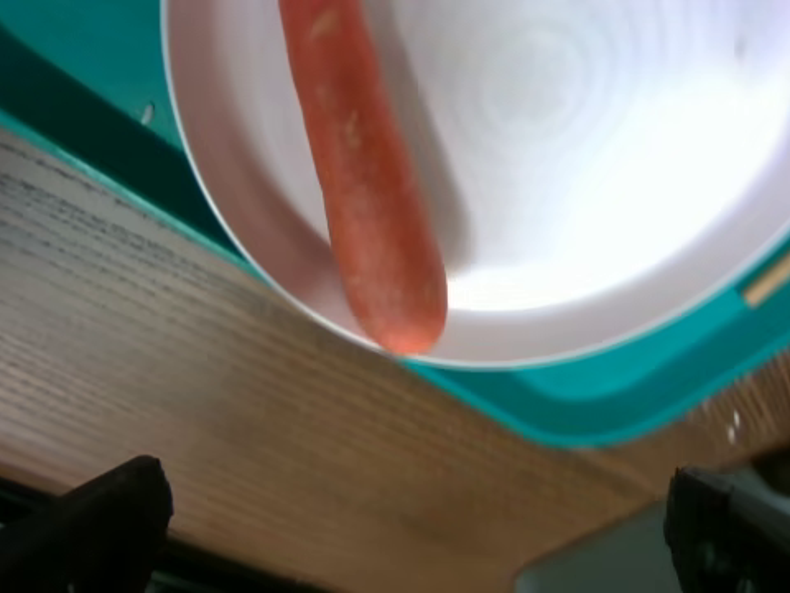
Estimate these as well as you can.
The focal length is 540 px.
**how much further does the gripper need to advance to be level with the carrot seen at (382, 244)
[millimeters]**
65 mm

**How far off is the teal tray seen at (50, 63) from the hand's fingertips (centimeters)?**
14 cm

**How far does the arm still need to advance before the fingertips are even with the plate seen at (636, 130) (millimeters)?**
97 mm

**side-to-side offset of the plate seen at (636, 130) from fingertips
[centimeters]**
7 cm to the right

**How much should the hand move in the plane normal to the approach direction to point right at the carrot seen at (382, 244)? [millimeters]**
9 mm to the left; 21 mm up

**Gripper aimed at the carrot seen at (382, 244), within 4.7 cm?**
yes

